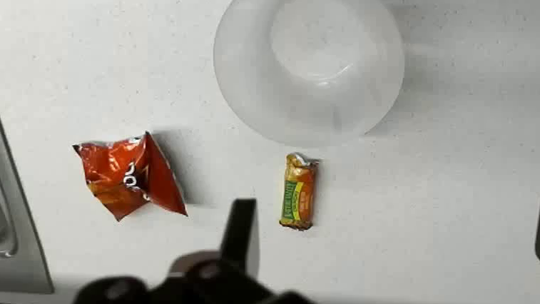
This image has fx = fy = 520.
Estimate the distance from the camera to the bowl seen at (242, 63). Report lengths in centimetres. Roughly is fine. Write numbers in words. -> Fifty-eight centimetres.
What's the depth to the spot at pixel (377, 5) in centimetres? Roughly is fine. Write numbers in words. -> Fifty centimetres.
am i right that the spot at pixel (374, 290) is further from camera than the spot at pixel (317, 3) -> Yes.
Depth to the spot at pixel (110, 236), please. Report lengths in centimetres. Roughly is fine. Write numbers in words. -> Eighty-one centimetres.
